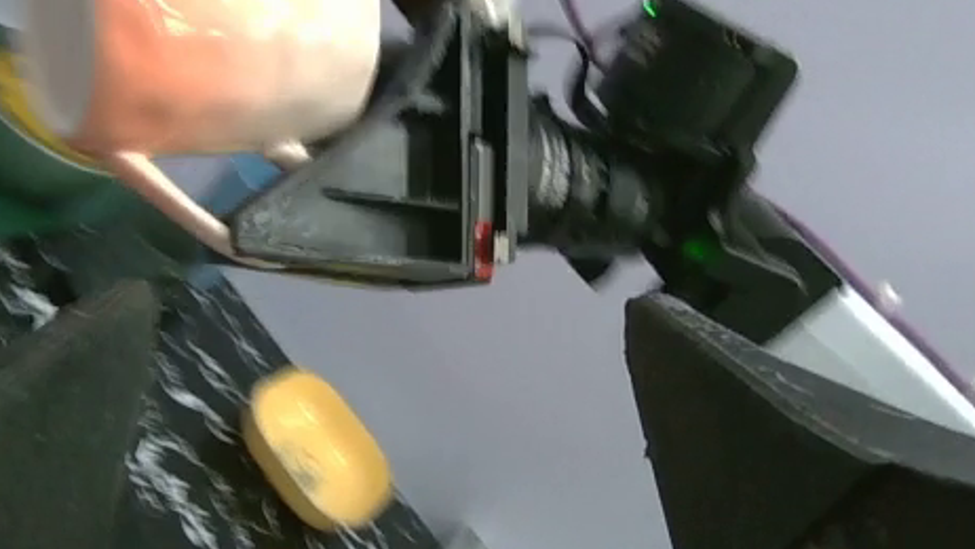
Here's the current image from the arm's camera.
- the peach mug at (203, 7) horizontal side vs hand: left
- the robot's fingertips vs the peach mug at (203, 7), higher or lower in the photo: lower
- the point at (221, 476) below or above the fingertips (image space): below
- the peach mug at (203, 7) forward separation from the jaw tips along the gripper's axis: 0.082 m
